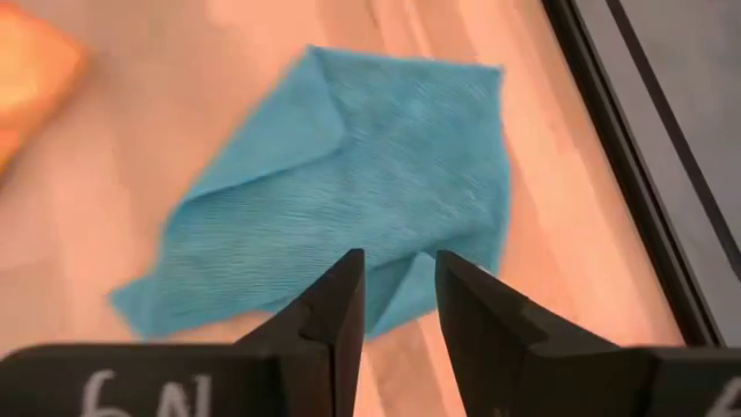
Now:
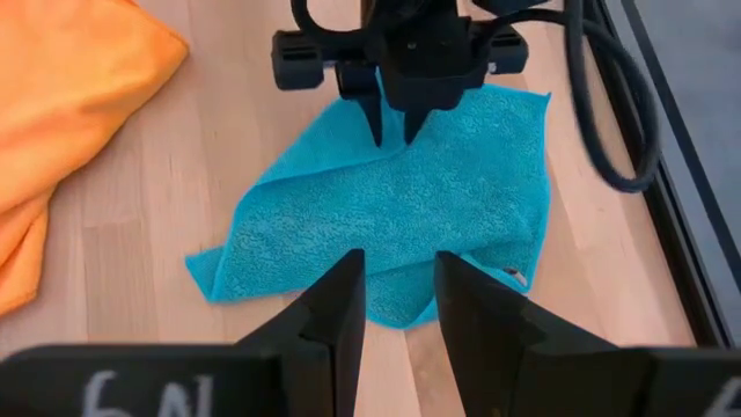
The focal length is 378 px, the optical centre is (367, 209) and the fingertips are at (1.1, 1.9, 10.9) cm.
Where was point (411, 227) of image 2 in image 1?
[361, 229]
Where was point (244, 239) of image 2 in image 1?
[173, 265]
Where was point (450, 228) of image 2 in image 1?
[405, 226]
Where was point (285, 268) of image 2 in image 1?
[221, 292]
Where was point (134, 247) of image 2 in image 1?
[48, 288]
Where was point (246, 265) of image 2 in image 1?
[177, 294]
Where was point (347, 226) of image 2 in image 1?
[290, 236]
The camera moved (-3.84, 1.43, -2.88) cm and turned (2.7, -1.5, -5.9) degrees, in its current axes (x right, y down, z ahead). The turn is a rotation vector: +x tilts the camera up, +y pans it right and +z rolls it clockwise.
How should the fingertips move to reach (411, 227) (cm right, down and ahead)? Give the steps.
Same point in image 1: (361, 229)
Lens distortion: small
Without the rotation = (361, 229) rotated by (-2.7, 1.5, 5.9) degrees = (368, 247)
Disparity in x = 368 - 411 = -43 px
Pixels from centre = 368 - 367 = 1 px
Depth = (focal length * move right - pixels from centre * move ahead) / disparity = (378 * (-3.84) - 1 * (-2.88)) / (-43) = (-1451.52 - (-2.88)) / (-43) = -1448.64 / (-43) = 33.7 cm
Right of the camera = (x - centre x) * depth / focal length = (411 - 367) * 33.7 / 378 = 3.9 cm
Down from the camera = (y - centre y) * depth / focal length = (227 - 209) * 33.7 / 378 = 1.6 cm
Offset = (right, down, depth) - fingertips = (3.9, 1.6, 33.7) - (1.1, 1.9, 10.9) = (2.8, -0.3, 22.8) cm
Would closing now pinch that exact spot? no
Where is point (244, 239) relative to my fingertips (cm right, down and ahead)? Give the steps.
Same point in image 1: (173, 265)
Lens distortion: small
Without the rotation = (173, 265) rotated by (-2.7, 1.5, 5.9) degrees = (178, 263)
Disparity in x = 178 - 244 = -66 px
Pixels from centre = 178 - 367 = -189 px
Depth = (focal length * move right - pixels from centre * move ahead) / disparity = (378 * (-3.84) - (-189) * (-2.88)) / (-66) = (-1451.52 - 544.32) / (-66) = -1995.84 / (-66) = 30.2 cm
Right of the camera = (x - centre x) * depth / focal length = (244 - 367) * 30.2 / 378 = -9.8 cm
Down from the camera = (y - centre y) * depth / focal length = (239 - 209) * 30.2 / 378 = 2.4 cm
Offset = (right, down, depth) - fingertips = (-9.8, 2.4, 30.2) - (1.1, 1.9, 10.9) = (-10.9, 0.5, 19.3) cm
Would closing now pinch that exact spot? no
